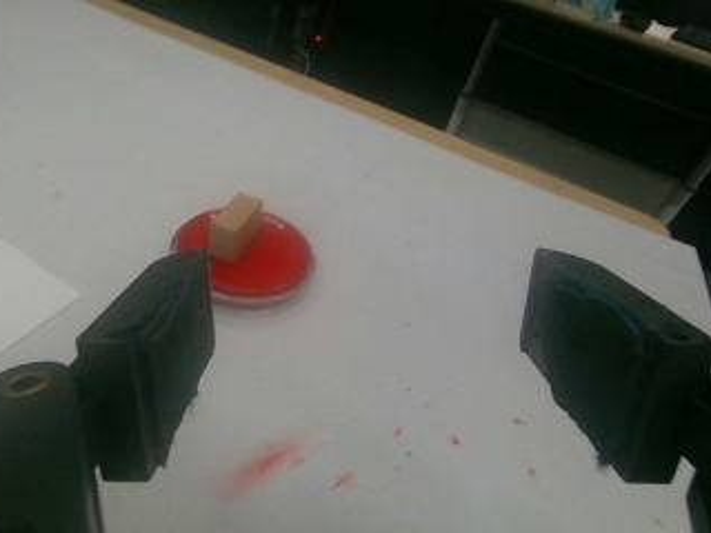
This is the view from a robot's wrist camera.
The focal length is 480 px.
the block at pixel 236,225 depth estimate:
0.242 m
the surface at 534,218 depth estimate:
0.421 m
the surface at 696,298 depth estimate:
0.388 m
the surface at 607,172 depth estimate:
1.630 m
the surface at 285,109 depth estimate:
0.464 m
